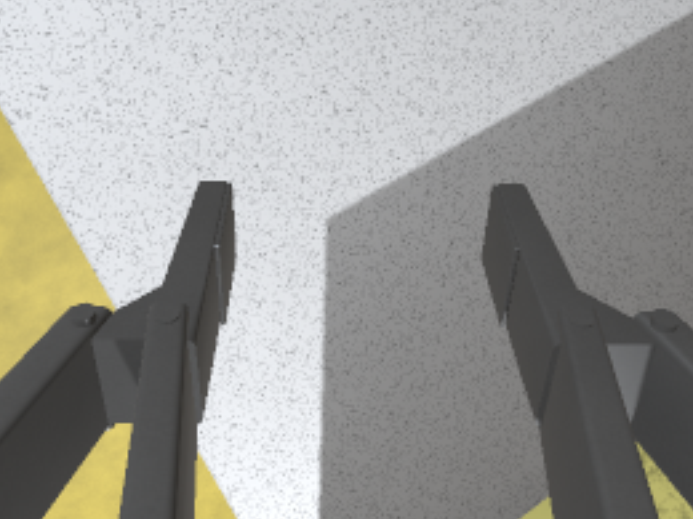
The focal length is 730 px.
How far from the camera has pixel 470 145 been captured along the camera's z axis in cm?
56.8

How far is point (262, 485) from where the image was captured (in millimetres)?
624

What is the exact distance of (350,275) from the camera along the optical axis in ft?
1.872

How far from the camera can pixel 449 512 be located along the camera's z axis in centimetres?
75.1

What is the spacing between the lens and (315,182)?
0.519 meters
